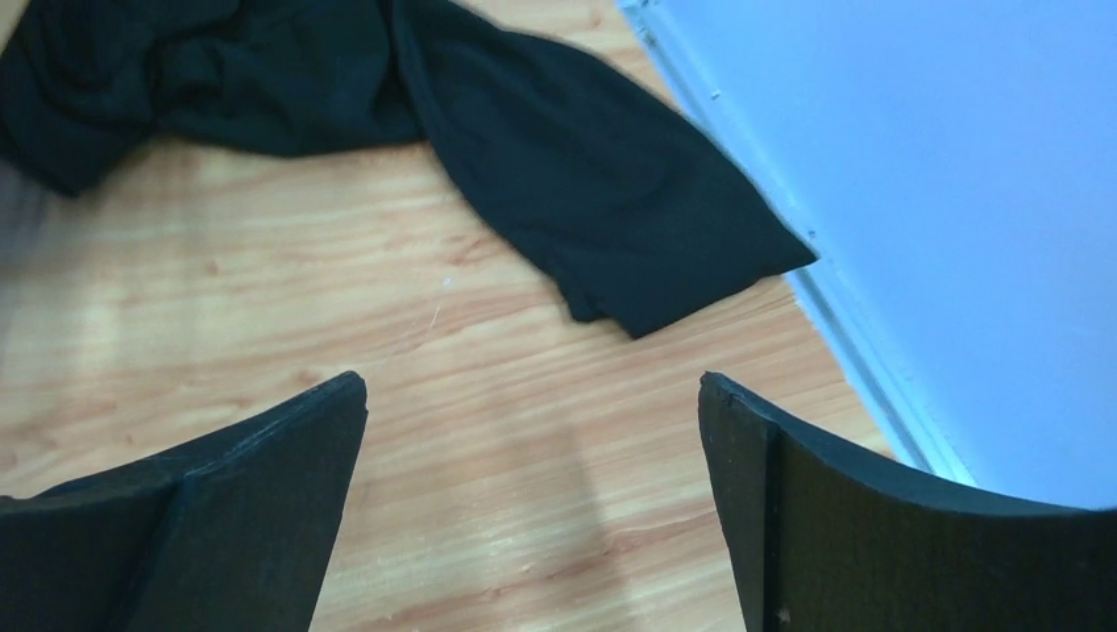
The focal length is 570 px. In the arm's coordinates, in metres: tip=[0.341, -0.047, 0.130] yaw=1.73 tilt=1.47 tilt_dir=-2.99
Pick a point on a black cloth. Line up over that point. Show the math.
Black cloth: at (281, 78)
Spot straight below the gripper: (511, 507)
Error right in the image ≈ -0.145 m
Error up in the image ≈ 0.226 m
Image right, in the arm's axes = (cos(yaw), sin(yaw)) = (cos(1.73), sin(1.73)) = (-0.159, 0.987)
Image up, in the arm's axes = (-sin(yaw), cos(yaw)) = (-0.987, -0.159)
Move = error right · image right + error up · image up = -0.145 · (-0.159, 0.987) + 0.226 · (-0.987, -0.159) = (-0.200, -0.179) m
Goal = tip + move = (0.341, -0.047) + (-0.200, -0.179) = (0.141, -0.226) m
Length of the move = √((-0.200)² + (-0.179)²) = 0.268 m
Lined up already (within 0.02 m)? 0.268 ≥ 0.02, so no
